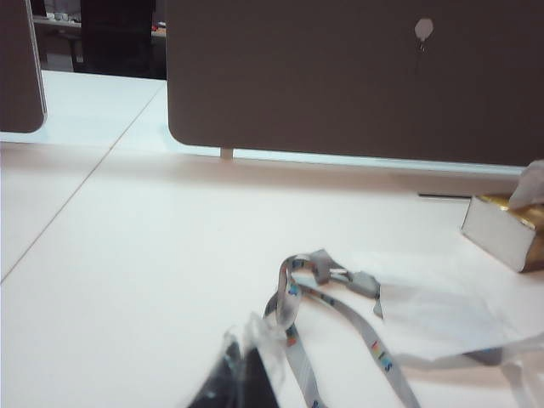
Could you estimate how far point (420,323) is from the camera? Measure in cm.

35.0

Quick one: depth of the lanyard at (369,334)? Measure in cm.

32.6

is the camera less than 150 cm away from point (441,125)
(yes/no)

Yes

Give the depth of point (471,102) relative to the camera. Measure in cm.

70.3

